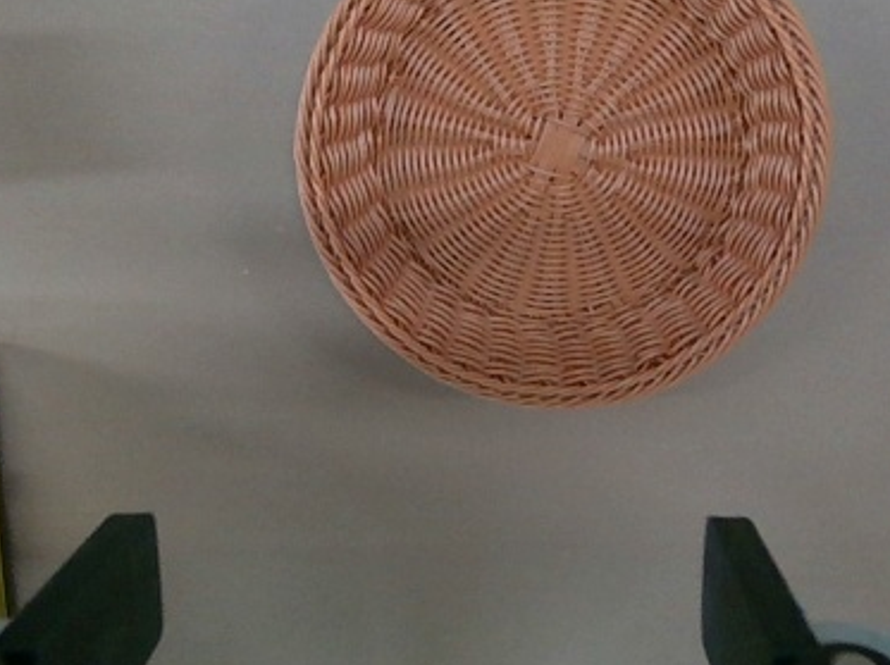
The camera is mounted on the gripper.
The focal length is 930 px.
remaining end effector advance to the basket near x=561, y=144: 15.7 in
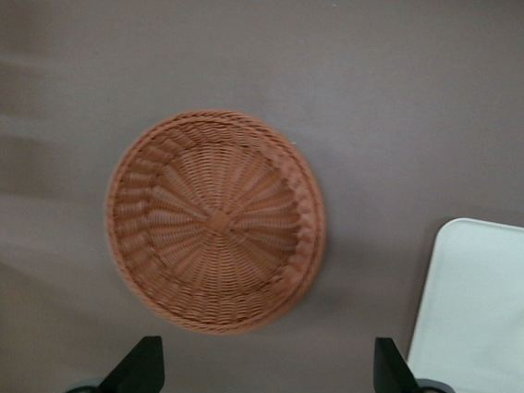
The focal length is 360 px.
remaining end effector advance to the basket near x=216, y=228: 13.6 in
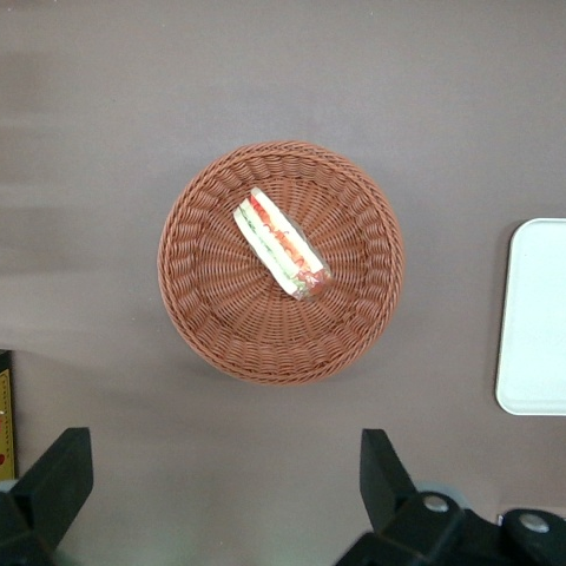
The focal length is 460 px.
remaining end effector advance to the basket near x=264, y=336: 17.0 in
